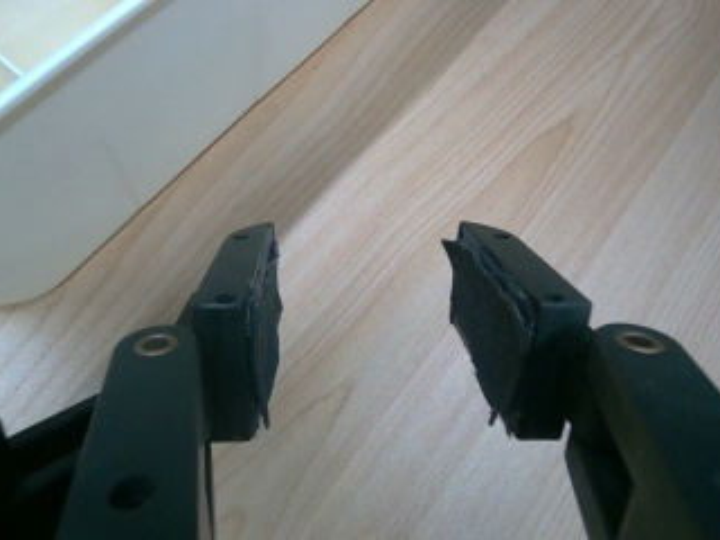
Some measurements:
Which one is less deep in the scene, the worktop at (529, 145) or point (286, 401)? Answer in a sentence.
It's point (286, 401).
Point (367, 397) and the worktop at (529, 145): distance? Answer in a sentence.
I get 12.0 centimetres.
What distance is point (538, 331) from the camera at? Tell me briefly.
Approximately 7.9 centimetres.
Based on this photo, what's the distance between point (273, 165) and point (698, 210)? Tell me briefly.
Close to 17.1 centimetres.
